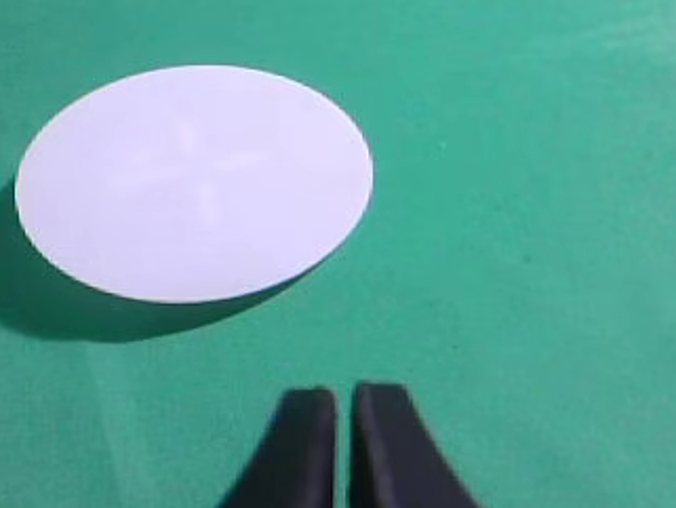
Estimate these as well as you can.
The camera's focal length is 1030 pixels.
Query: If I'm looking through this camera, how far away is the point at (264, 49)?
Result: Depth: 41.2 centimetres.
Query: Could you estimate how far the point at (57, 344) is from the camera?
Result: Roughly 30.9 centimetres from the viewpoint.
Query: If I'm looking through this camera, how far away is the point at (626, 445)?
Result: 26.0 centimetres, roughly.
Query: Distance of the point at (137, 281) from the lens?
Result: Roughly 31.4 centimetres.
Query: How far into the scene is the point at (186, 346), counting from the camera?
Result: Estimated at 30.2 centimetres.
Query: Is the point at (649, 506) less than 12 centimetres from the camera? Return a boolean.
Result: false
